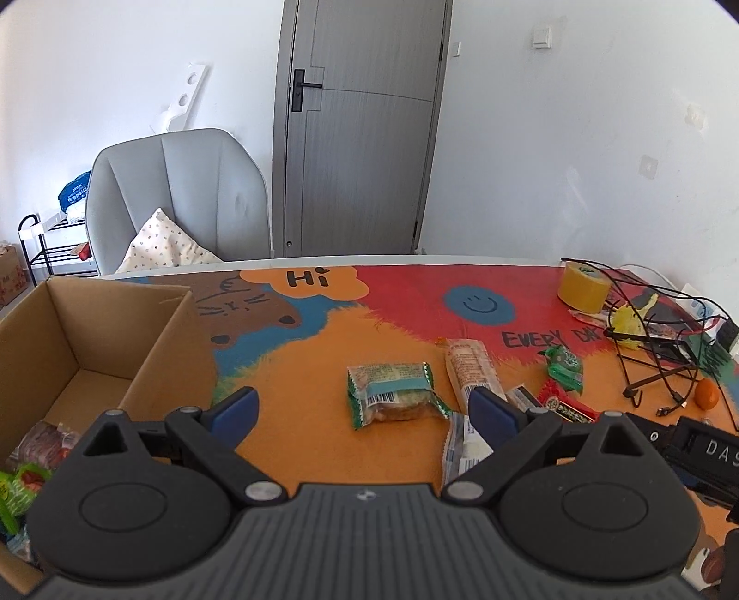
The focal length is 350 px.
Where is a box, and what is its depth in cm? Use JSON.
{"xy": [83, 346], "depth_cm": 21.6}
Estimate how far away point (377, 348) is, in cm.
32.0
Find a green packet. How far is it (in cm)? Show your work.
Location: (383, 392)
Edge pixels: (348, 399), (433, 388)
Size in the image = √((433 − 348)² + (399 − 388)²) = 86 px
Physical size ≈ 6.4 cm
Distance = focal length × physical size / size in the image = 350 × 6.4 / 86 = 26.0 cm
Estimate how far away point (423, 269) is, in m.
0.469
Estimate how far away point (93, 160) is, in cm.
129.0
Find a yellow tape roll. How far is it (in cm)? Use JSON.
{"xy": [583, 288], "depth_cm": 40.7}
